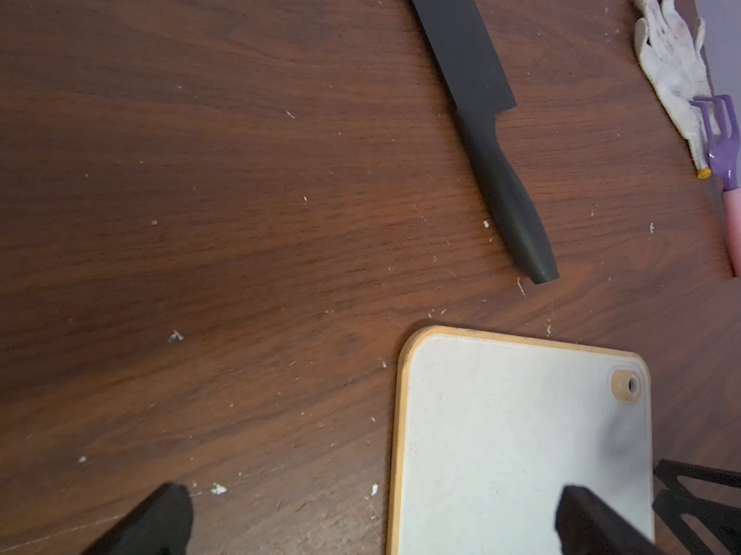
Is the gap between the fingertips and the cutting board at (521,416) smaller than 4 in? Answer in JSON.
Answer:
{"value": false}
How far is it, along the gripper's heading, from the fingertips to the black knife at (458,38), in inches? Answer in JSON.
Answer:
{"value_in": 9.1}
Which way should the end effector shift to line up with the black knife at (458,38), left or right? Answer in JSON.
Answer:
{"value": "right"}
